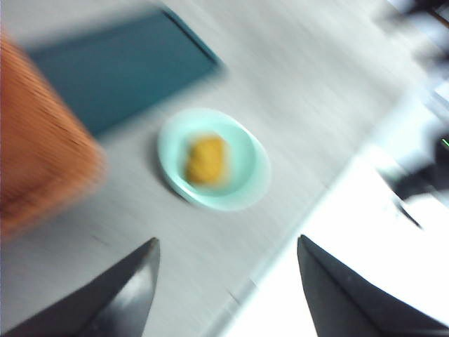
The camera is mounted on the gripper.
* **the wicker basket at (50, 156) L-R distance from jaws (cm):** left by 18.4
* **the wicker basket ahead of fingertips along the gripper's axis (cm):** 20.6
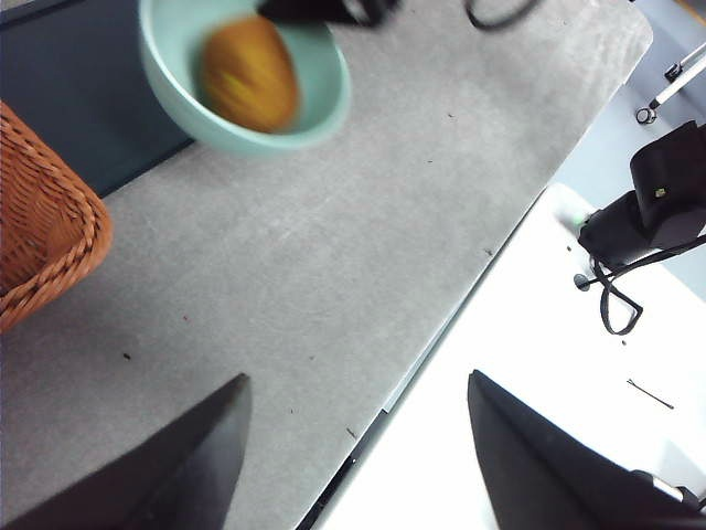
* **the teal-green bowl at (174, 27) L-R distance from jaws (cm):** left by 12.7
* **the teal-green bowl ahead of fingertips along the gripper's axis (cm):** 27.1
